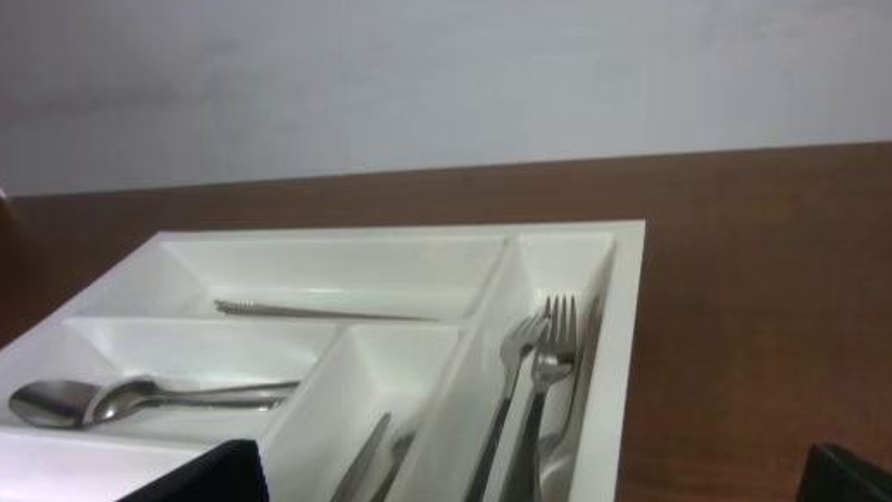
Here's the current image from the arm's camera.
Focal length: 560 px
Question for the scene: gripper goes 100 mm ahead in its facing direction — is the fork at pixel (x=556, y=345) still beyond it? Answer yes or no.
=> yes
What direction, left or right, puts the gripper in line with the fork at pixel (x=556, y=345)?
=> right
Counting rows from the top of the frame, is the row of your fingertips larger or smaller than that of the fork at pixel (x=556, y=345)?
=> larger
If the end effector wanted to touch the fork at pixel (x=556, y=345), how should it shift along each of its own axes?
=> right 17 mm, then down 123 mm, then forward 229 mm
